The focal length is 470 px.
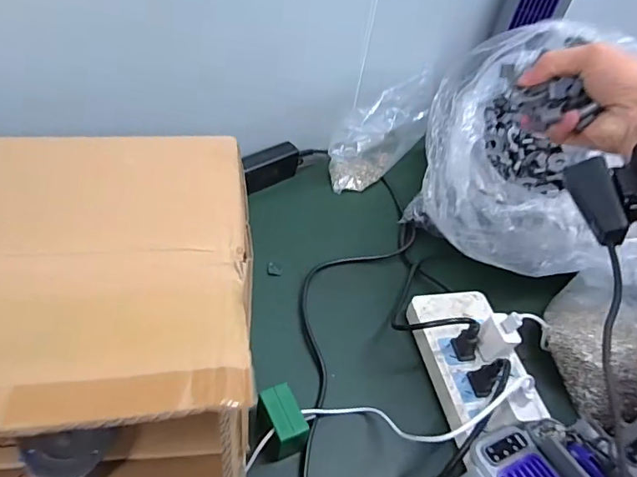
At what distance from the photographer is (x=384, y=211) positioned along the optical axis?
0.731 m

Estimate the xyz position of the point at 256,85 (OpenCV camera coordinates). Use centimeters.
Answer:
(-11.7, -28.3, 86.9)

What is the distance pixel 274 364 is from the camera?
0.525 meters

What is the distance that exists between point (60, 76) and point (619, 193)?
682mm

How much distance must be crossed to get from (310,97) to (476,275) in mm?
464

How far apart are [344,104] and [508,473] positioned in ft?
2.253

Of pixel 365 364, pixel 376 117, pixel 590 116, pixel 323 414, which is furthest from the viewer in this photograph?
pixel 376 117

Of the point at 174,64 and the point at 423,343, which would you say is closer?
the point at 423,343

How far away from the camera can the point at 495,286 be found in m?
0.630

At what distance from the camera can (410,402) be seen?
1.711ft

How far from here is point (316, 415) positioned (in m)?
0.486

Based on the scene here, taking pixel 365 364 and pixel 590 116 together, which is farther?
pixel 365 364

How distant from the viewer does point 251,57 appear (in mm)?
854

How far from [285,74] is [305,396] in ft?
1.983

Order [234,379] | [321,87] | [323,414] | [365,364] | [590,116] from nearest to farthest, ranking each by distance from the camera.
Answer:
1. [234,379]
2. [590,116]
3. [323,414]
4. [365,364]
5. [321,87]

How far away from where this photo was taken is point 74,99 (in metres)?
0.670

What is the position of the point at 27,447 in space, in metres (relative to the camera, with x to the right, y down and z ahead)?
(-0.235, 0.168, 0.361)

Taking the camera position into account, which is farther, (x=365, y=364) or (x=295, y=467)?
(x=365, y=364)

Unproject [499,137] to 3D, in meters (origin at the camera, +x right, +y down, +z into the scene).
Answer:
(0.251, -0.142, 0.691)

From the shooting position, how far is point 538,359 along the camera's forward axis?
1.907 feet

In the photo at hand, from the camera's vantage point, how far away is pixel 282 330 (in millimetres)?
561

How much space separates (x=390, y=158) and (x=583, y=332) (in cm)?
39.3

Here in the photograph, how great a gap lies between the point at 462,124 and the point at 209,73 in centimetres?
46.7
